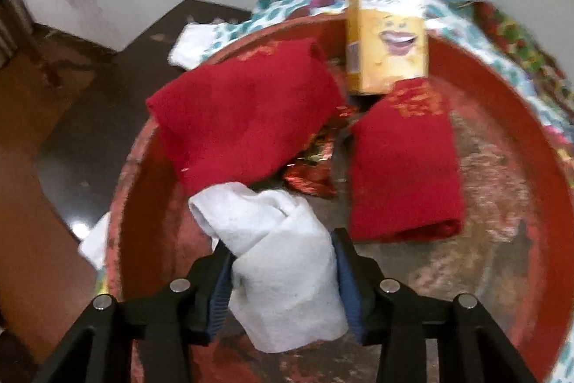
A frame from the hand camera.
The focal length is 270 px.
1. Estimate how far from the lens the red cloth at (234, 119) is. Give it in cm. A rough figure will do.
About 13 centimetres.
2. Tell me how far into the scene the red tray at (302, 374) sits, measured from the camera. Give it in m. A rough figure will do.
About 0.11 metres.
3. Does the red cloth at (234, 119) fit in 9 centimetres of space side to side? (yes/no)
Yes.
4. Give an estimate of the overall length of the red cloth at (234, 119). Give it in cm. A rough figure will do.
About 10 centimetres.
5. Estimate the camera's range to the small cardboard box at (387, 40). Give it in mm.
About 152 millimetres.
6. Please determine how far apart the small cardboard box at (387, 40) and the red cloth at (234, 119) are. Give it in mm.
About 110 millimetres.
